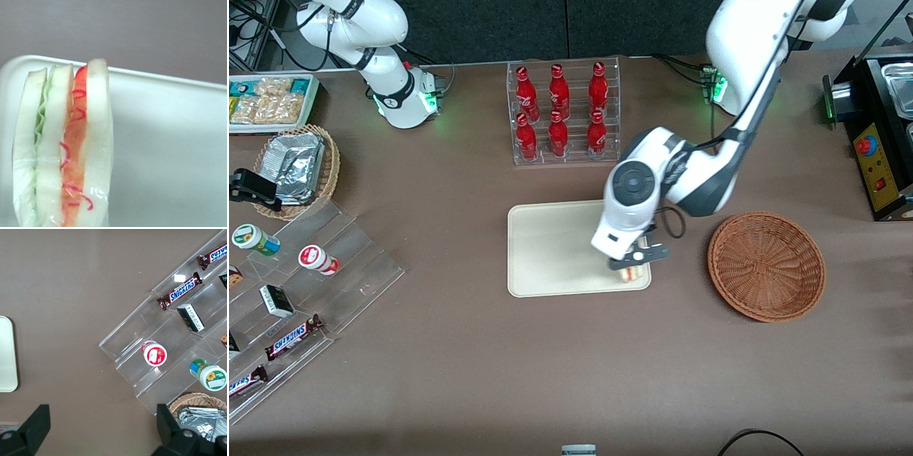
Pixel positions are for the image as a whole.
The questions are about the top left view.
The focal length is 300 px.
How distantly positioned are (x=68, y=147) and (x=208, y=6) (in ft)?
0.67

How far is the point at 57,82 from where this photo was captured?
6.48 inches

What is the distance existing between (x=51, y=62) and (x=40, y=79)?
4.54 inches

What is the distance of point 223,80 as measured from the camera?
287mm

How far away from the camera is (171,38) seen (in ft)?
0.92

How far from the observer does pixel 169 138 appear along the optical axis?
0.960 ft

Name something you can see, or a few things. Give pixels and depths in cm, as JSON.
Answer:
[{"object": "cream-white tray", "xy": [206, 186], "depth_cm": 30.1}, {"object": "sandwich", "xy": [62, 163], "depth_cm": 13.2}]

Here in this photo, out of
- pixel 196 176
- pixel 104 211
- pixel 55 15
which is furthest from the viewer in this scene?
pixel 196 176

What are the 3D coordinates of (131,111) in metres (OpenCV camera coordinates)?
(0.017, -0.001, 0.288)

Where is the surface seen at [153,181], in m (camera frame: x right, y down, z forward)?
(0.039, 0.067, 0.298)

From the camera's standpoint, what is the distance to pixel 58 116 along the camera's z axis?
146 mm

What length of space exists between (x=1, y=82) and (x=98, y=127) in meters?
0.17

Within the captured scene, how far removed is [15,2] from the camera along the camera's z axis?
0.889 ft

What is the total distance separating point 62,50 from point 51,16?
1.19 inches

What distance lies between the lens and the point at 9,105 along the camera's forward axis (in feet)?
0.92

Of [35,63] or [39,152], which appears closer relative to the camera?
[39,152]

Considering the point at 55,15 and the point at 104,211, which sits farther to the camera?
the point at 55,15

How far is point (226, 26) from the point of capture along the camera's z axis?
281 mm
